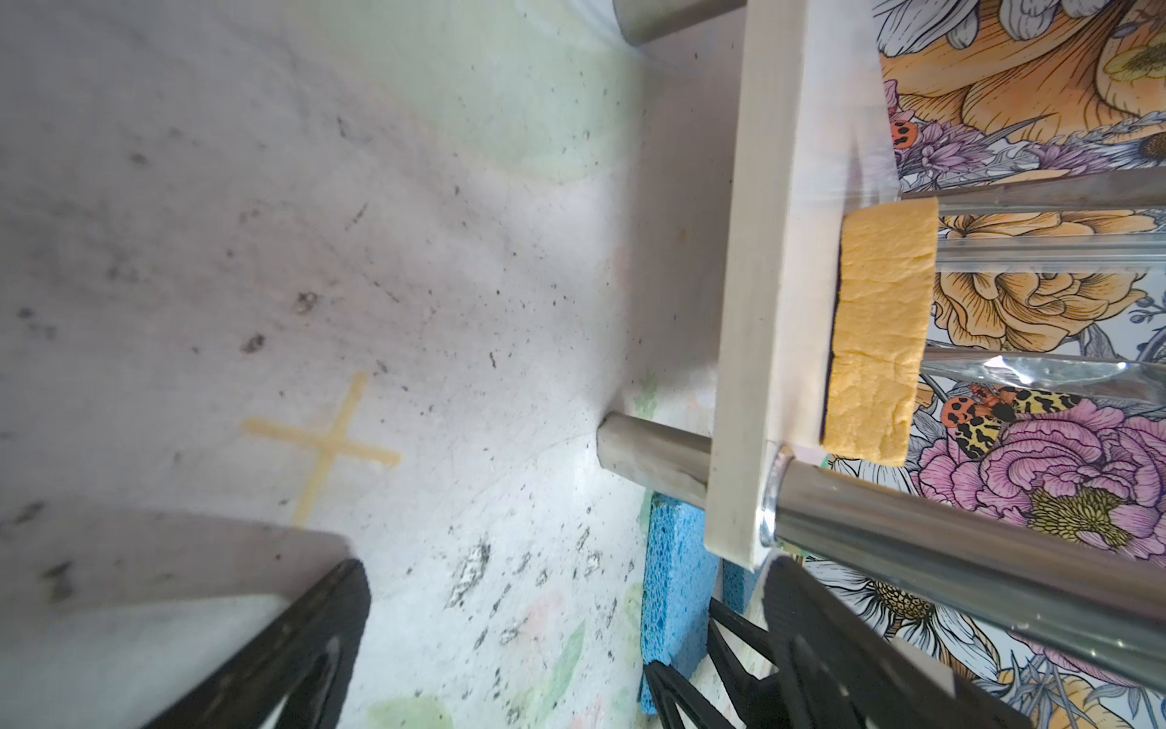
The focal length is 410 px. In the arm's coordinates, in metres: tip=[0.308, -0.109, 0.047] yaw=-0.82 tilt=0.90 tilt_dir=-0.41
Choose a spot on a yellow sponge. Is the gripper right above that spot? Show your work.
Yellow sponge: at (888, 234)
Spot straight below the gripper: (462, 523)
Gap right in the picture ~ 0.153 m
Gap up in the picture ~ 0.083 m
Picture right, in the arm's axes = (cos(yaw), sin(yaw)) = (cos(-0.82), sin(-0.82)) = (0.682, -0.731)
Picture up, in the arm's axes = (-sin(yaw), cos(yaw)) = (0.731, 0.682)
Move = gap right * picture right + gap up * picture up = 0.153 * (0.682, -0.731) + 0.083 * (0.731, 0.682) = (0.165, -0.055) m
Goal = tip + move = (0.308, -0.109) + (0.165, -0.055) = (0.473, -0.164) m
Distance to move = sqrt(0.165**2 + (-0.055)**2) = 0.174 m
Lined up (within 0.02 m)? 0.174 >= 0.02, so no
